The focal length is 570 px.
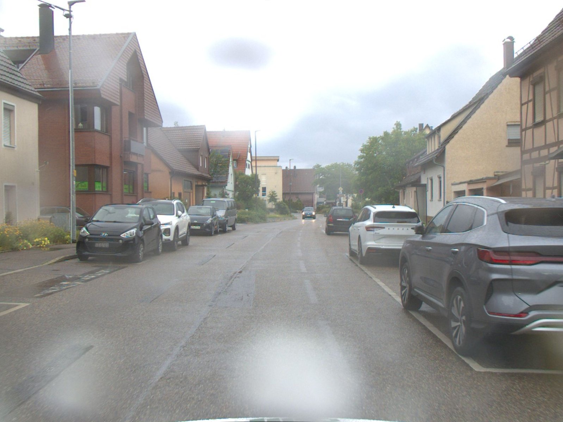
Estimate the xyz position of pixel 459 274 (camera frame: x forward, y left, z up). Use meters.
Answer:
(6.27, -1.95, -0.66)

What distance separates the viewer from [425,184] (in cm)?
3812

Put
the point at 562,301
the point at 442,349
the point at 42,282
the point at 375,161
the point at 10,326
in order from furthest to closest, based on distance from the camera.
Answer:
the point at 375,161
the point at 42,282
the point at 10,326
the point at 442,349
the point at 562,301

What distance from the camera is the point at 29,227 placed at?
63.5 ft

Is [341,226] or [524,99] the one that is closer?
[524,99]

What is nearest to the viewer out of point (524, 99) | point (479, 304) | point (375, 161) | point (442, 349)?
point (479, 304)

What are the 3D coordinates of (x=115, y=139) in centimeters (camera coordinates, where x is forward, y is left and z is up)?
(3111, 918, 379)

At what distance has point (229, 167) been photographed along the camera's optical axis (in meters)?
71.4

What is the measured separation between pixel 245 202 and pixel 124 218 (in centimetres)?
6123

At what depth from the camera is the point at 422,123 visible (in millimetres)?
72745

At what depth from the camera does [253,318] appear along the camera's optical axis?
7.99 metres

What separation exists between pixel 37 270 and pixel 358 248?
8.84m

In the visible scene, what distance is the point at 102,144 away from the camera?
29.3m

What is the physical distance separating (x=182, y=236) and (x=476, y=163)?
18.3 meters

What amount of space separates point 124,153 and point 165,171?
1022 centimetres

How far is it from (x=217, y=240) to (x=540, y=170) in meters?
13.4

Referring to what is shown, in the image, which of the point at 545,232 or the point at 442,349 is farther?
the point at 442,349

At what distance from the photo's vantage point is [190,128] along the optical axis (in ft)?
181

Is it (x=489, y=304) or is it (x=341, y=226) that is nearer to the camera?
(x=489, y=304)

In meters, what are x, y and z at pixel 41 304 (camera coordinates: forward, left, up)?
(8.63, 3.69, -1.36)

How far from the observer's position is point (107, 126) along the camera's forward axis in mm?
30288

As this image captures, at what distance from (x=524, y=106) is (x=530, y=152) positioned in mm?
1578

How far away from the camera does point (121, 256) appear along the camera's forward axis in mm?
14471
